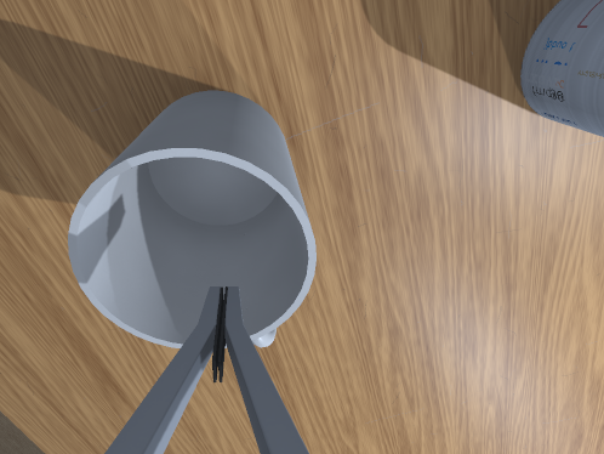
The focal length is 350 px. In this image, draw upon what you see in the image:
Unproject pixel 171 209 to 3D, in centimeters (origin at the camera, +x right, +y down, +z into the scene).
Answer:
(-8.5, -1.1, 21.8)

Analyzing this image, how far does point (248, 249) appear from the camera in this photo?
20.2cm

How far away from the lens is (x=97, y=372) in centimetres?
29.5

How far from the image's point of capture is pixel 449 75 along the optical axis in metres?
0.21

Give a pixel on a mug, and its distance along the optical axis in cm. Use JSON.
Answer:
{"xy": [195, 223], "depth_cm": 22.5}

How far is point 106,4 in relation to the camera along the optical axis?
0.525 feet

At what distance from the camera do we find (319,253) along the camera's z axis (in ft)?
0.85

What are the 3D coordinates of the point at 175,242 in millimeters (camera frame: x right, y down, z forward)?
(-75, 9, 198)

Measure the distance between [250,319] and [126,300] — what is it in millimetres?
54

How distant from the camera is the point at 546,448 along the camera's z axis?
42.8 cm

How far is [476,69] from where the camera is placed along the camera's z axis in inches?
8.11

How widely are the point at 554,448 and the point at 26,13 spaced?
59.5 cm

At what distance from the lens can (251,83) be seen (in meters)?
0.19
